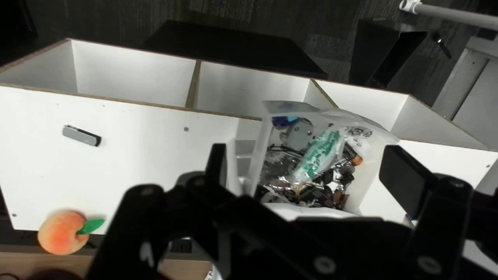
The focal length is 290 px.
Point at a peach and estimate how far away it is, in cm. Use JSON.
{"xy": [59, 240], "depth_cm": 48.2}
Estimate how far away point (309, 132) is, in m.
0.350
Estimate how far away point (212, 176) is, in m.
0.122
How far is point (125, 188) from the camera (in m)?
0.519
